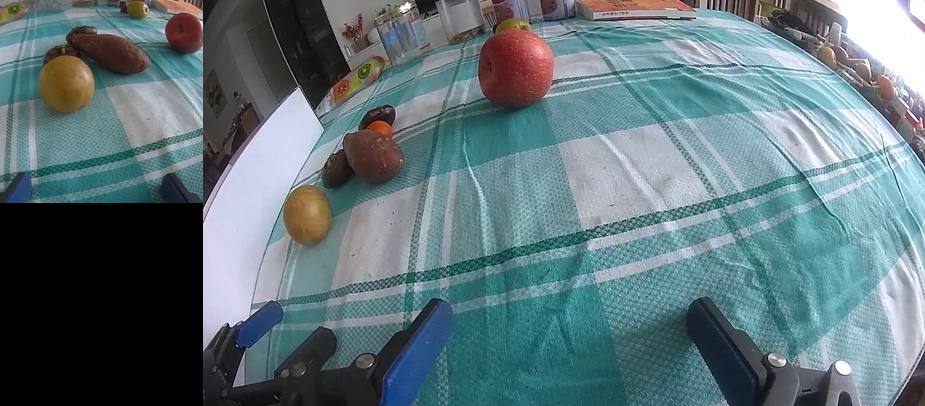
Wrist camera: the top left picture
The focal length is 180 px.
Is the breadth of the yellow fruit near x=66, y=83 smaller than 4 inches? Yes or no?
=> Yes.
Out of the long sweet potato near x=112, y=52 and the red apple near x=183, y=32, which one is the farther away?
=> The red apple.
